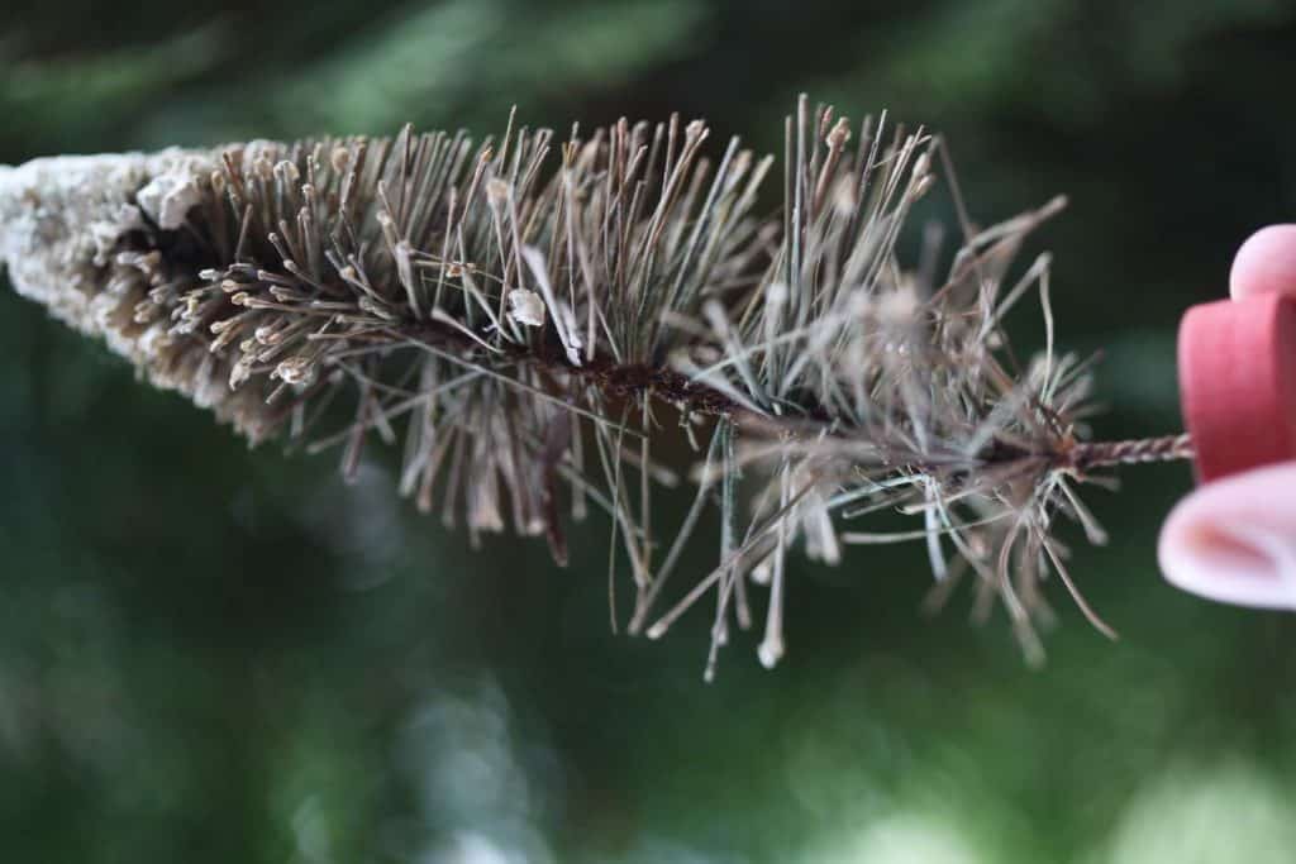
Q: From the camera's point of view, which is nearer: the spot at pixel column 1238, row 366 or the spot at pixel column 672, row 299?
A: The spot at pixel column 1238, row 366 is closer to the camera.
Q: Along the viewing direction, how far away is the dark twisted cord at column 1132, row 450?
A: 20.1 cm from the camera.
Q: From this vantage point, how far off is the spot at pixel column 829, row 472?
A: 21.5 cm from the camera.
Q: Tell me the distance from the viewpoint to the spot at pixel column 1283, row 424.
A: It's about 18.9 cm away.
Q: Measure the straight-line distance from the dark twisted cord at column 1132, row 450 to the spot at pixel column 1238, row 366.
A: I'd say 1.8 cm.
